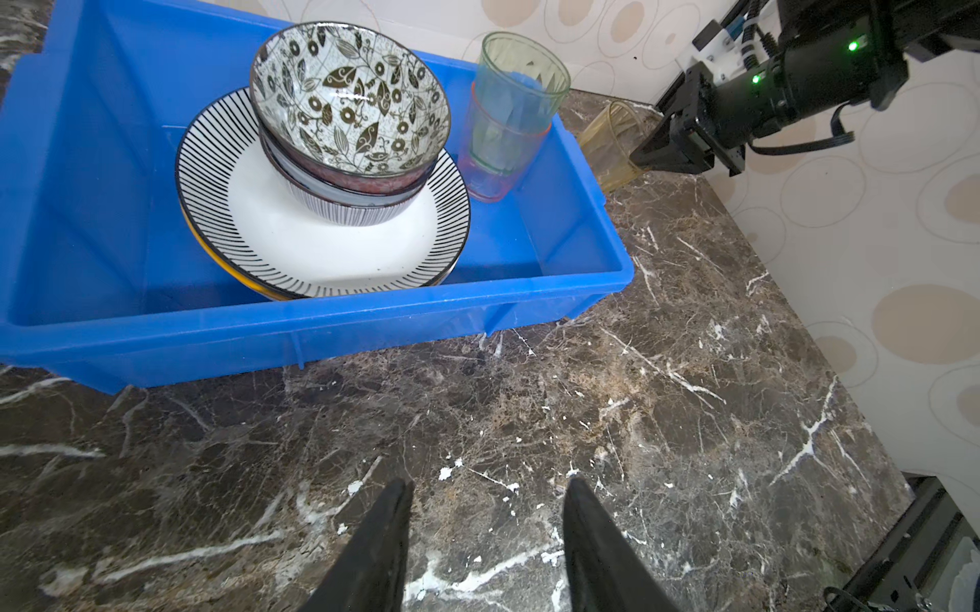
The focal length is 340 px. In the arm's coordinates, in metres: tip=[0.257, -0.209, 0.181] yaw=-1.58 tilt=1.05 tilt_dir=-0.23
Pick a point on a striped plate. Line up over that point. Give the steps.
Striped plate: at (294, 256)
Spot straight below the gripper: (391, 520)
Offset right in the image ≈ -0.095 m
Offset up in the image ≈ 0.155 m
Image right, in the arm's axes = (cos(yaw), sin(yaw)) = (cos(-1.58), sin(-1.58)) = (-0.009, -1.000)
Image up, in the arm's axes = (-sin(yaw), cos(yaw)) = (1.000, -0.009)
Move = offset right × image right + offset up × image up = -0.095 × (-0.009, -1.000) + 0.155 × (1.000, -0.009) = (0.156, 0.094) m
Target = tip + move = (0.257, -0.209) + (0.156, 0.094) = (0.413, -0.115) m
Length of the move = √(0.156² + 0.094²) = 0.182 m
Lined up to begin with (within 0.02 m)? 0.182 ≥ 0.02, so no
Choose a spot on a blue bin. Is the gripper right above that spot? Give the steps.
Blue bin: at (165, 334)
Spot straight below the gripper: (391, 520)
Offset right in the image ≈ -0.120 m
Offset up in the image ≈ 0.064 m
Image right, in the arm's axes = (cos(yaw), sin(yaw)) = (cos(-1.58), sin(-1.58)) = (-0.009, -1.000)
Image up, in the arm's axes = (-sin(yaw), cos(yaw)) = (1.000, -0.009)
Move = offset right × image right + offset up × image up = -0.120 × (-0.009, -1.000) + 0.064 × (1.000, -0.009) = (0.065, 0.119) m
Target = tip + move = (0.257, -0.209) + (0.065, 0.119) = (0.322, -0.090) m
Length of the move = √(0.065² + 0.119²) = 0.136 m
Lined up (within 0.02 m)? 0.136 ≥ 0.02, so no
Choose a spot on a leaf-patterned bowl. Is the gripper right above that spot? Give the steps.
Leaf-patterned bowl: at (348, 98)
Spot straight below the gripper: (391, 520)
Offset right in the image ≈ -0.079 m
Offset up in the image ≈ 0.255 m
Image right, in the arm's axes = (cos(yaw), sin(yaw)) = (cos(-1.58), sin(-1.58)) = (-0.009, -1.000)
Image up, in the arm's axes = (-sin(yaw), cos(yaw)) = (1.000, -0.009)
Move = offset right × image right + offset up × image up = -0.079 × (-0.009, -1.000) + 0.255 × (1.000, -0.009) = (0.256, 0.077) m
Target = tip + move = (0.257, -0.209) + (0.256, 0.077) = (0.513, -0.132) m
Length of the move = √(0.256² + 0.077²) = 0.267 m
Lined up (within 0.02 m)? 0.267 ≥ 0.02, so no
